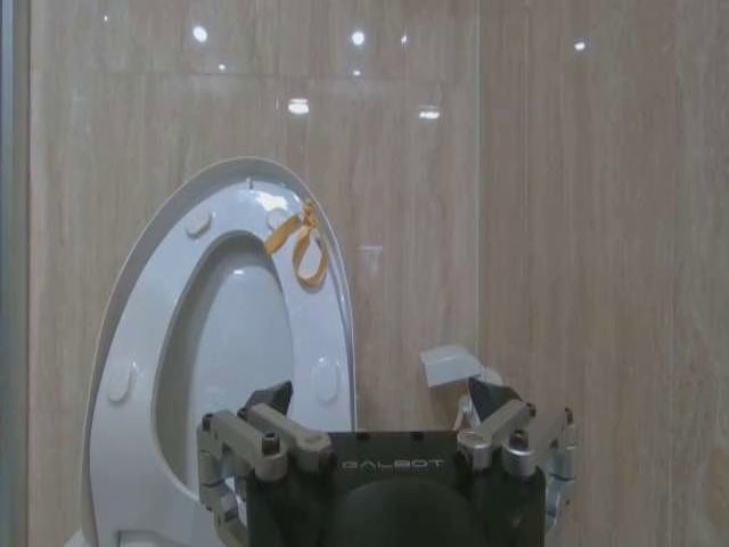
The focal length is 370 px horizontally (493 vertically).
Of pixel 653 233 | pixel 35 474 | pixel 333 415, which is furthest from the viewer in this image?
pixel 35 474

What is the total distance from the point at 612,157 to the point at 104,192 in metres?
0.977

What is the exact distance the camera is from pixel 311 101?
851 millimetres

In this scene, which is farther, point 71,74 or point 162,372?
point 71,74

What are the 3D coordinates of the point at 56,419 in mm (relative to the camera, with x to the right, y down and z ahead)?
(-692, 233, 825)

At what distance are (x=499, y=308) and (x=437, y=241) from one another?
19.6 cm

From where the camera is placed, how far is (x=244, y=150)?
84.9 centimetres

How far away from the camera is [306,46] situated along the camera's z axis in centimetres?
85.0

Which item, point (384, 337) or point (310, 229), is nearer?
point (310, 229)

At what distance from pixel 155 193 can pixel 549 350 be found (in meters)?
0.840

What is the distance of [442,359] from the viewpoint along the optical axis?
731mm

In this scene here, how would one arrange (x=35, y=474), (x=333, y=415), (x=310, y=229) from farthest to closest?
1. (x=35, y=474)
2. (x=310, y=229)
3. (x=333, y=415)

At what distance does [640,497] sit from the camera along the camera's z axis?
357 mm

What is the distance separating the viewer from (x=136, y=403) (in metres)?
0.509

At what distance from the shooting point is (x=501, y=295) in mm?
718

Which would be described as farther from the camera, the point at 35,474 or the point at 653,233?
the point at 35,474

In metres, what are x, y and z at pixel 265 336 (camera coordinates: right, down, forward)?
(-0.157, 0.066, 0.583)

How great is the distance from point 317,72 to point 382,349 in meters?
0.499

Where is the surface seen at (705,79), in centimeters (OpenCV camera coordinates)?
(28.1, -12.5, 30.4)

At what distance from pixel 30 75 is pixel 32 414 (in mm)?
571

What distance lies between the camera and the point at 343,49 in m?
0.851

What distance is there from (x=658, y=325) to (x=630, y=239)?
7.4cm

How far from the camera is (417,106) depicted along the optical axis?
2.809 ft
